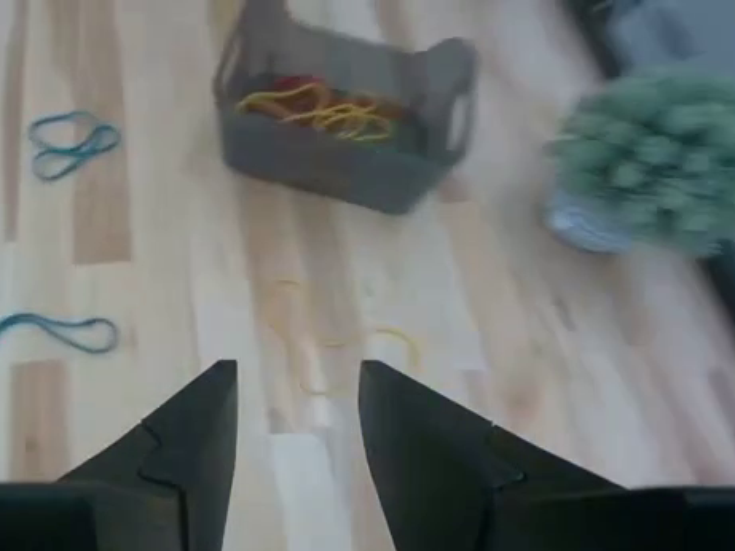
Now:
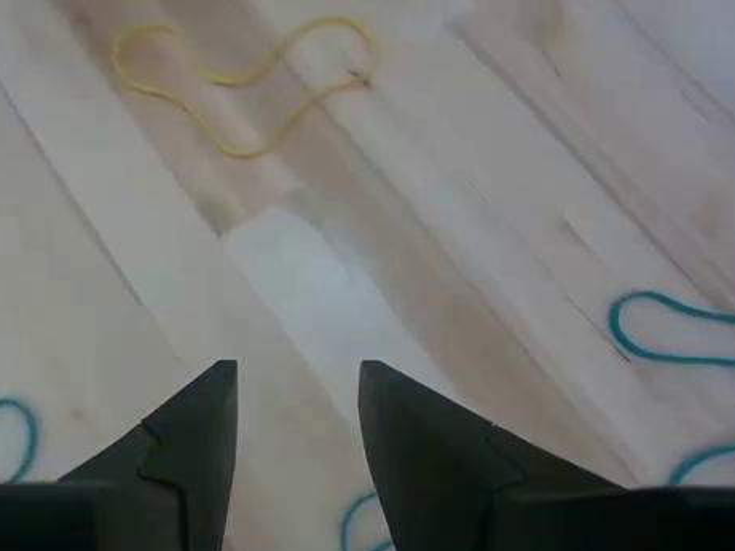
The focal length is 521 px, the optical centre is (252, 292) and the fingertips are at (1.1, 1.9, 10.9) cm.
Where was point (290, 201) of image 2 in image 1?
[323, 433]
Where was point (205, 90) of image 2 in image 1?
[306, 340]
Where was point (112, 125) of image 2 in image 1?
[241, 333]
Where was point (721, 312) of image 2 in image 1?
out of view
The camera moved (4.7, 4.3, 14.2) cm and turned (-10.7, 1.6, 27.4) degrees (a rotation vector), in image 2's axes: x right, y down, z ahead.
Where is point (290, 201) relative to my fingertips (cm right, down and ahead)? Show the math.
Same point in image 1: (323, 433)
Lens distortion: small
Without the rotation = (323, 433) rotated by (10.7, -1.6, -27.4) degrees = (340, 292)
Parallax in y = 292 - 201 = 91 px
Pixels from centre = 292 - 292 = 0 px
Depth = (focal length · move down - pixels from centre · move ahead) / parallax = (521 · 4.3 - 0 · 14.2) / 91 = (2240.3 - 0) / 91 = 2240.3 / 91 = 24.6 cm
Right of the camera = (x - centre x) · depth / focal length = (290 - 252) · 24.6 / 521 = 1.8 cm
Down from the camera = (y - centre y) · depth / focal length = (201 - 292) · 24.6 / 521 = -4.3 cm
From the fingertips = (right, down, depth) - fingertips = (1.8, -4.3, 24.6) - (1.1, 1.9, 10.9) = (0.7, -6.2, 13.7) cm
Between the fingers? no
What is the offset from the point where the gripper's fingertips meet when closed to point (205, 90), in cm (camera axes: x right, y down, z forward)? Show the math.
Same point in image 1: (306, 340)
Lens distortion: small
Without the rotation = (306, 340) rotated by (10.7, -1.6, -27.4) degrees = (285, 219)
Parallax in y = 219 - 90 = 129 px
Pixels from centre = 219 - 292 = -73 px
Depth = (focal length · move down - pixels from centre · move ahead) / parallax = (521 · 4.3 - (-73) · 14.2) / 129 = (2240.3 - (-1036.6)) / 129 = 3276.9 / 129 = 25.4 cm
Right of the camera = (x - centre x) · depth / focal length = (205 - 252) · 25.4 / 521 = -2.3 cm
Down from the camera = (y - centre y) · depth / focal length = (90 - 292) · 25.4 / 521 = -9.8 cm
From the fingertips = (right, down, depth) - fingertips = (-2.3, -9.8, 25.4) - (1.1, 1.9, 10.9) = (-3.4, -11.7, 14.5) cm
Between the fingers? no
